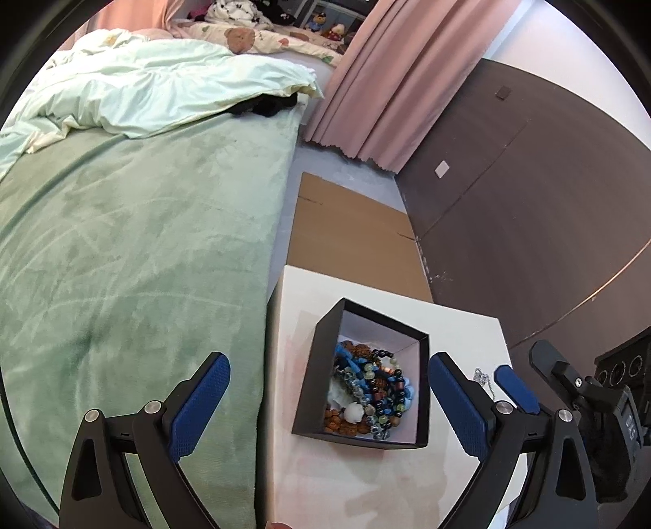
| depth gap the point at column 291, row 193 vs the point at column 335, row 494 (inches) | 37.3 |
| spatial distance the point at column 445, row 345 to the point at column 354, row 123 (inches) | 57.1 |
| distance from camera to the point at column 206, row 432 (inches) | 6.3 |
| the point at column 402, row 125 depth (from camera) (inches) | 51.7 |
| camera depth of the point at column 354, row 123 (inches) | 51.4 |
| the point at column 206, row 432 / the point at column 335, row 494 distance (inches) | 5.0 |
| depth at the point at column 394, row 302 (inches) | 13.2 |
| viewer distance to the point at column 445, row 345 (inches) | 13.1 |
